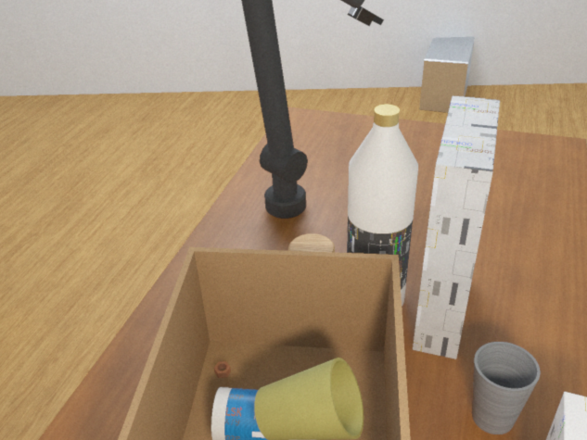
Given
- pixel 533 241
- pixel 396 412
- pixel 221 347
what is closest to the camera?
pixel 396 412

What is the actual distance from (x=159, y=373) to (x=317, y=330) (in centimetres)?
25.4

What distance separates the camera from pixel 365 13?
40.76 inches

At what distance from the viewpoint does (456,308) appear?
755mm

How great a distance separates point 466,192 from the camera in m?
0.65

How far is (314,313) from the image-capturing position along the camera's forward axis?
2.585 feet

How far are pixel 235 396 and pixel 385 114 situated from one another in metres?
0.38

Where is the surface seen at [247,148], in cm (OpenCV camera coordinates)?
(-22.7, -34.8, 289.1)

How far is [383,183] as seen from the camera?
736 millimetres

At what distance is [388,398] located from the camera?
0.71 meters

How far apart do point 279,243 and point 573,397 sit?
1.808 feet

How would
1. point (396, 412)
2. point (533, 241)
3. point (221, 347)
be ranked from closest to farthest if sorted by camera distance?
point (396, 412) → point (221, 347) → point (533, 241)

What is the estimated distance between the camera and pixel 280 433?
0.61 metres

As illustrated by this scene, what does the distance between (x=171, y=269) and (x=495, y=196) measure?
60.1cm

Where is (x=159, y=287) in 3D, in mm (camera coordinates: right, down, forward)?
(-215, 108, 940)

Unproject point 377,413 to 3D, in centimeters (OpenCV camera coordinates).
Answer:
(10.4, 24.0, 74.0)

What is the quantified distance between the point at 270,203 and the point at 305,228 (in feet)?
0.26

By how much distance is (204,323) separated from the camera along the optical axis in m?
0.81

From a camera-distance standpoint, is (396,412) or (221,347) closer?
(396,412)

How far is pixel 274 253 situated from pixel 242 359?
0.580ft

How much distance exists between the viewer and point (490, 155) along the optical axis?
656 mm
